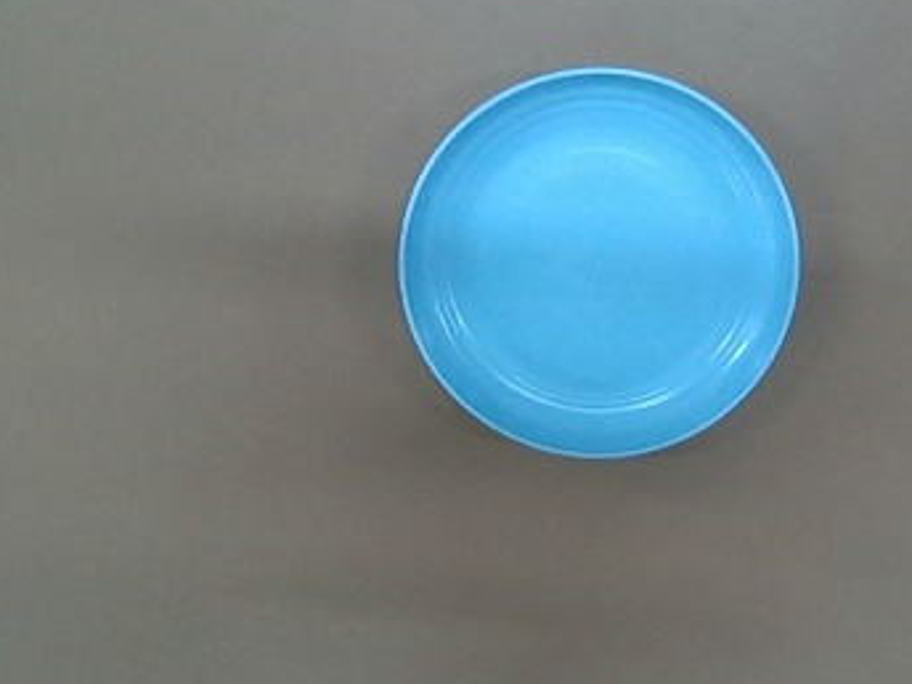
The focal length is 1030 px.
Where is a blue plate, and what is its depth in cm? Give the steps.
Location: (597, 242)
Opposite edges: (460, 402), (738, 124)
Size in pixels = √((738 − 460)² + (402 − 124)²) = 393 px
Actual size ≈ 19.7 cm
Distance = focal length × actual size / size in pixels = 1030 × 19.7 / 393 = 51.6 cm
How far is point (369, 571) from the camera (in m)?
0.59
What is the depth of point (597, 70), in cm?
48.0
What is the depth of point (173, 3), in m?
0.50
